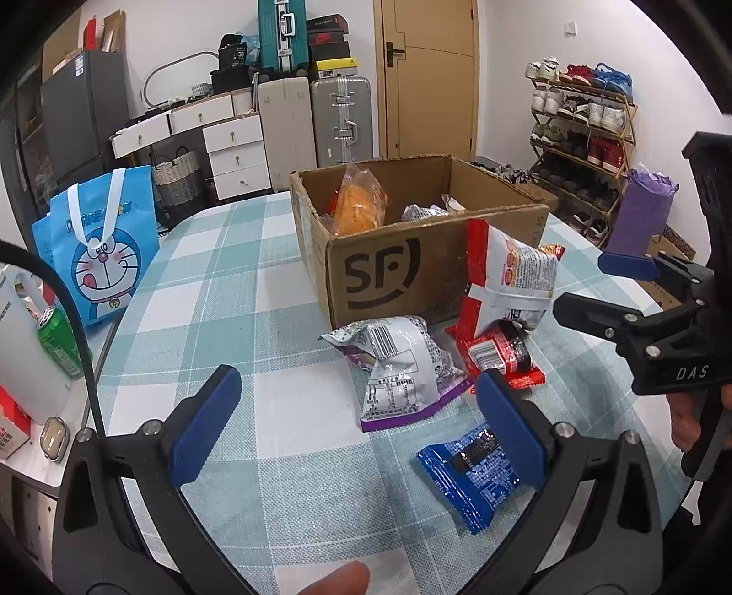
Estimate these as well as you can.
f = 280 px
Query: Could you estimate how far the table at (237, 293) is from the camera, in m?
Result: The table at (237, 293) sits about 0.359m away.
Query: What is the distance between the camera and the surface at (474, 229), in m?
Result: Close to 0.219m.
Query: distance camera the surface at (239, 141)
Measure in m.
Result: Depth: 1.687m.
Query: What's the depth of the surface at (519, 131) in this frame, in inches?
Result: 81.4in from the camera.
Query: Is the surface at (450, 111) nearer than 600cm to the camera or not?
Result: yes
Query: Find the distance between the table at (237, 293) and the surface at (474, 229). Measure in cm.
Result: ~30.2cm
